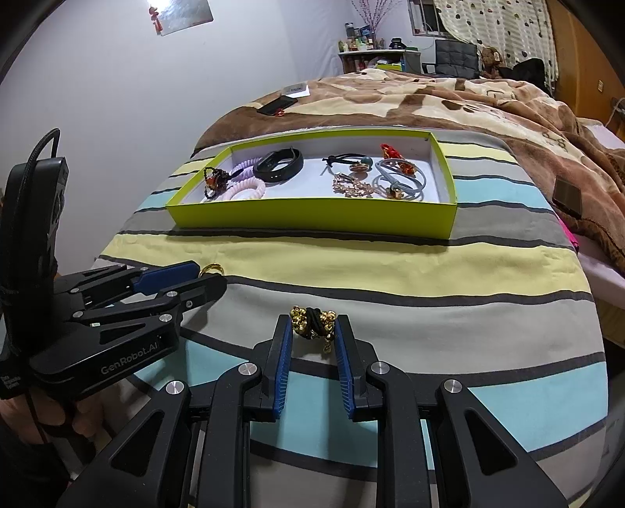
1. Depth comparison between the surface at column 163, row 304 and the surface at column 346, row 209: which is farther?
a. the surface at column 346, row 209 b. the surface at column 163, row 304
a. the surface at column 346, row 209
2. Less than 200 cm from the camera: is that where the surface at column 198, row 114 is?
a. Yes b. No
a. Yes
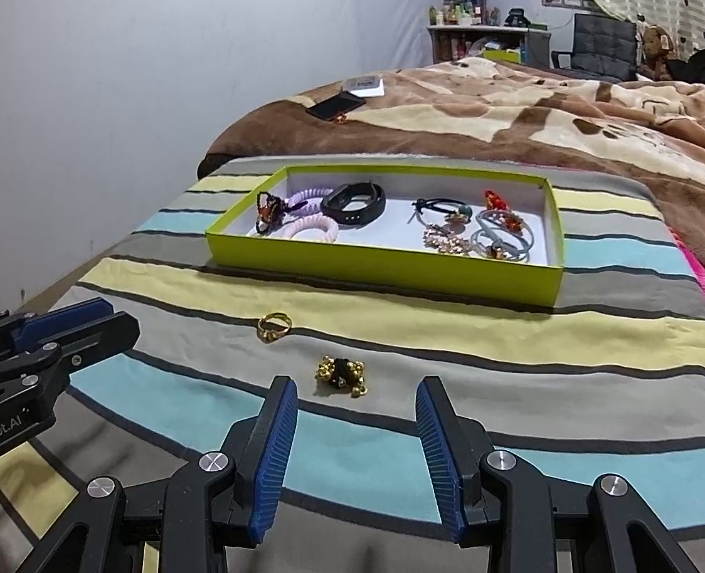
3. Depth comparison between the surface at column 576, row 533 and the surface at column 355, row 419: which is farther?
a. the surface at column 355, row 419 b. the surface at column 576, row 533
a. the surface at column 355, row 419
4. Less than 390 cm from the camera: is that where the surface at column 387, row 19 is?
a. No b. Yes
b. Yes
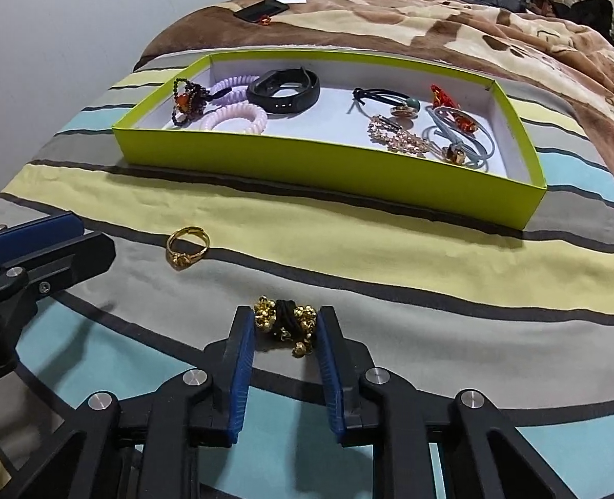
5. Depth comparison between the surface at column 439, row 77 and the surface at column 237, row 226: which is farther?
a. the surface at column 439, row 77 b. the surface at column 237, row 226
a. the surface at column 439, row 77
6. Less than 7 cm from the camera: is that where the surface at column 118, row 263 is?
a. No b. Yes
a. No
